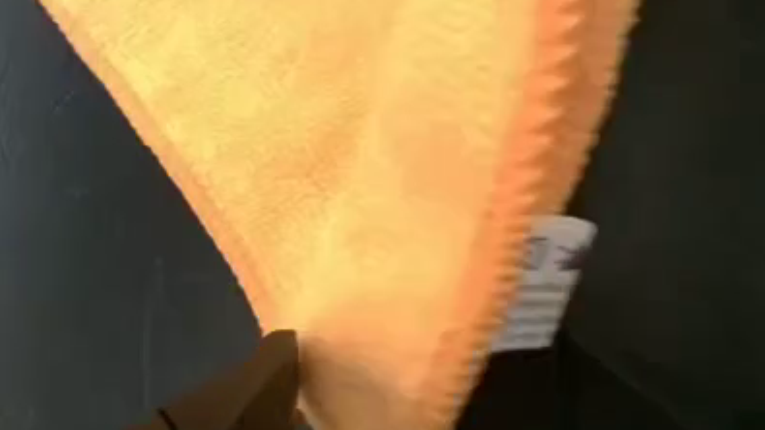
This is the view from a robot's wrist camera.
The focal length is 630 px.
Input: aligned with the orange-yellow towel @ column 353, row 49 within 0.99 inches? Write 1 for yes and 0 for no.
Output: 0
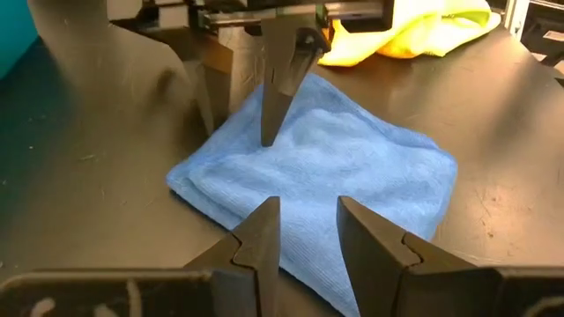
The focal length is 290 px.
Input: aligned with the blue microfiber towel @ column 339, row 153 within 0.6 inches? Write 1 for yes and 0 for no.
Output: 0
